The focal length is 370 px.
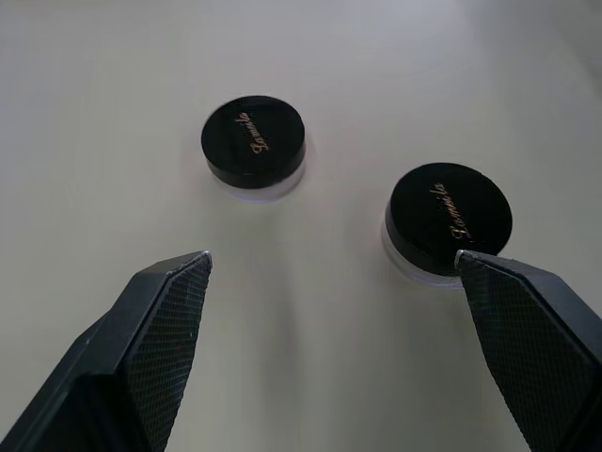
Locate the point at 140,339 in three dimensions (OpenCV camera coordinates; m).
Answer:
(-0.027, 0.019, 0.061)

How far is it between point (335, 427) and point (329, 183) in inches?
4.39

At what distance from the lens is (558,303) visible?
0.219 ft

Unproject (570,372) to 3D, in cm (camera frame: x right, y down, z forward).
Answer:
(4.4, 2.4, 6.0)

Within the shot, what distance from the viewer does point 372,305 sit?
6.24 inches

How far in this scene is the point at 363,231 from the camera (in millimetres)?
177

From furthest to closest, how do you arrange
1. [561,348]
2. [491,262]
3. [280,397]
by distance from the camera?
1. [280,397]
2. [491,262]
3. [561,348]

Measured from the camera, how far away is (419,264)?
0.487 ft

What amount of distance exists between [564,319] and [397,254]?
10.1 cm

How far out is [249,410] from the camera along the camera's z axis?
0.462 feet

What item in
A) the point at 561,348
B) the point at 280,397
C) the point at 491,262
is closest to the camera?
the point at 561,348

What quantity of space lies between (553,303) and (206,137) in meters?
0.158

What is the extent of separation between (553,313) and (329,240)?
0.116 m

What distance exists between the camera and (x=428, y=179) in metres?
0.158

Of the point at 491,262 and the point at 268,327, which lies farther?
the point at 268,327

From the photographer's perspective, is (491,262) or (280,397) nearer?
(491,262)

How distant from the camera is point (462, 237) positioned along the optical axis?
0.467 ft

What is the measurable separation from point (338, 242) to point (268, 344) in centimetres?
5.6

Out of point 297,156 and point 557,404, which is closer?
point 557,404

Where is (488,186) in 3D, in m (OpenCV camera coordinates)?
(0.076, -0.015, 0.153)

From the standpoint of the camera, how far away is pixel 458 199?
0.151m

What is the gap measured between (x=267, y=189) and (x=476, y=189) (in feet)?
0.311

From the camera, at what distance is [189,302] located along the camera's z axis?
84mm
